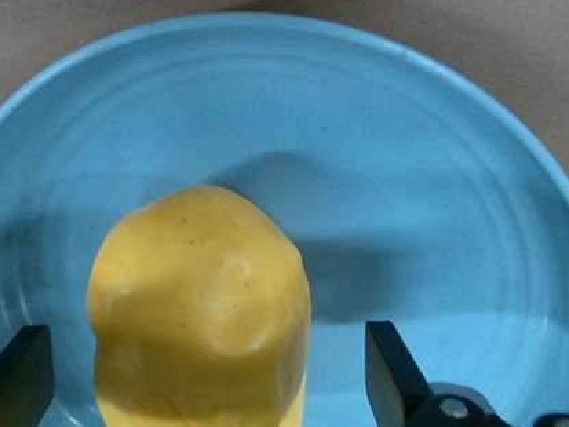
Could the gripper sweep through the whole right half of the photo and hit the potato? no
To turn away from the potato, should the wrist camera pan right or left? right
